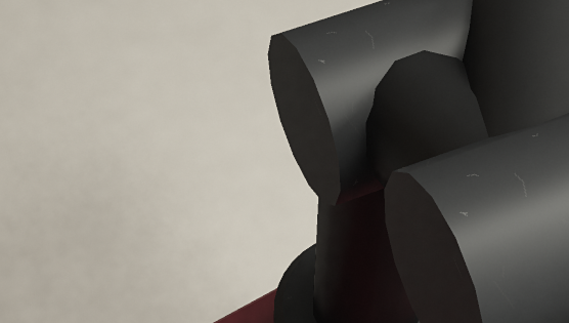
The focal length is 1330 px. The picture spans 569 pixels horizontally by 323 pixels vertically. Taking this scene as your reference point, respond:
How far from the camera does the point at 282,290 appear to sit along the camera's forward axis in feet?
1.992

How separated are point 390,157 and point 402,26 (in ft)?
0.169

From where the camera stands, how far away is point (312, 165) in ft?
1.553

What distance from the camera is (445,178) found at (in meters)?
0.370

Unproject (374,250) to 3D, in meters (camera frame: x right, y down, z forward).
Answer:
(0.035, 0.035, 0.517)

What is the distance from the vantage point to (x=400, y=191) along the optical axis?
0.388m

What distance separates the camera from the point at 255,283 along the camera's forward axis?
1405 mm

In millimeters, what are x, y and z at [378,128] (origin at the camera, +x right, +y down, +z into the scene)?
(31, -11, 432)

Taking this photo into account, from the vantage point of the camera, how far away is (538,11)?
42.8 cm

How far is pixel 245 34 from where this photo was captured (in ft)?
5.267

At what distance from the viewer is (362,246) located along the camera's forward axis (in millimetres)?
517

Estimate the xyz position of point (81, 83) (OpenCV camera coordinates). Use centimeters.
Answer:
(-24.0, -9.2, 156.0)

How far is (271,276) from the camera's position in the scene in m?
1.411
